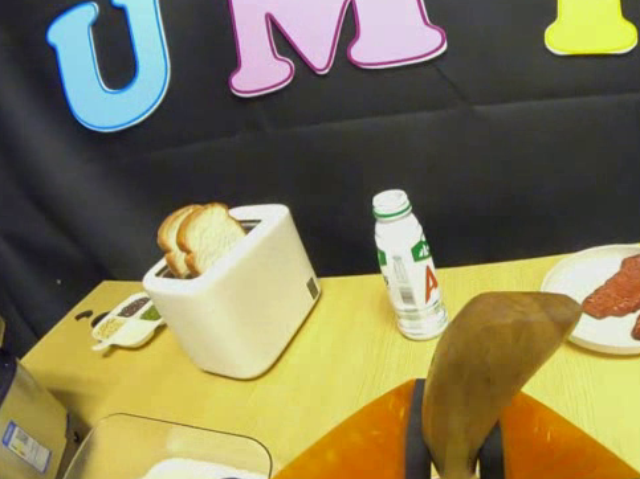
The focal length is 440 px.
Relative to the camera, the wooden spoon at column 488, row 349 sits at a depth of 8 centimetres.
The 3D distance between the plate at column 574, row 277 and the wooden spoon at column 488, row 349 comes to 50 centimetres.
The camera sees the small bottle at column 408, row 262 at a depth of 46 centimetres.
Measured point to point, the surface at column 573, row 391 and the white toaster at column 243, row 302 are 38 centimetres apart.
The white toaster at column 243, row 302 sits 51 centimetres from the camera.
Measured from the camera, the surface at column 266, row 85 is 67 centimetres away.
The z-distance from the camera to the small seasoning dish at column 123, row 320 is 71 centimetres.
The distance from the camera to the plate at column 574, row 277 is 48 centimetres.
